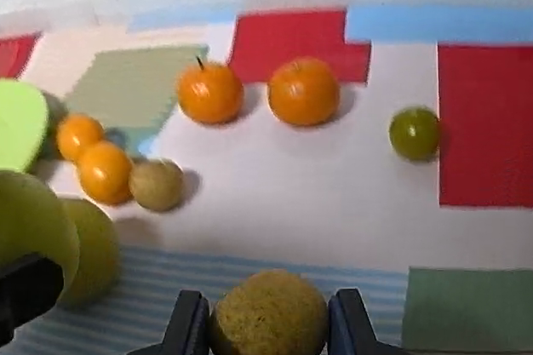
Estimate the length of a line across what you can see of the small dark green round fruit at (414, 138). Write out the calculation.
True size ≈ 2.7 cm
Edges: (414, 107), (414, 160)
Apparent size = 160 − 107 = 53 px
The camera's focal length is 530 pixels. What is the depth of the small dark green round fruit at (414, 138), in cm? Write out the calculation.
Depth = focal length × true size ÷ apparent size = 530 × 2.7 ÷ 53 = 27.0 cm
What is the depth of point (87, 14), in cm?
45.8
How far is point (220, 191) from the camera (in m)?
0.281
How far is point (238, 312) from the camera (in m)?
0.108
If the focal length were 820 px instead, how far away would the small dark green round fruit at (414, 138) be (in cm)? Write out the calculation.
Depth = focal length × true size ÷ apparent size = 820 × 2.7 ÷ 53 = 41.8 cm
